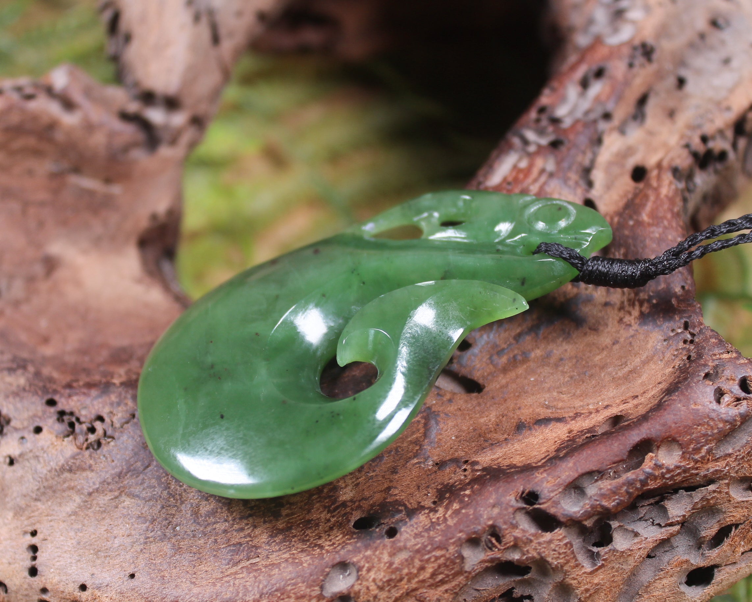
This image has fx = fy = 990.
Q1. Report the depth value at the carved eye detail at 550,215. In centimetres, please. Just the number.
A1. 11.2

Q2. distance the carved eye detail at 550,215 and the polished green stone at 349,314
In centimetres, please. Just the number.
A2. 2.5

